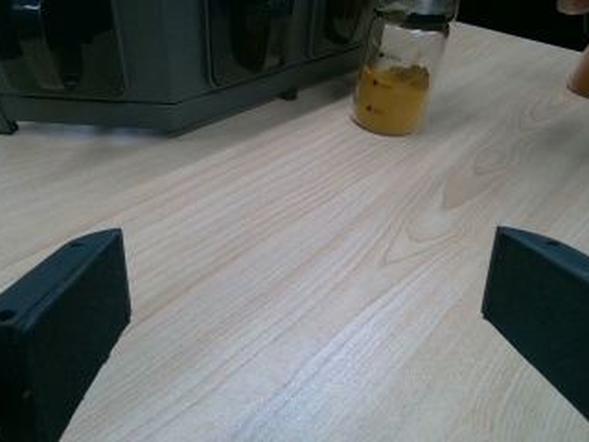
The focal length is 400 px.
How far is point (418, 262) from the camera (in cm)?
21.8
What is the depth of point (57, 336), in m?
0.066
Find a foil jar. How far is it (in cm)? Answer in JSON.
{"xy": [402, 69], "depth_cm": 29.9}
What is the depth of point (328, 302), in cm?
19.3
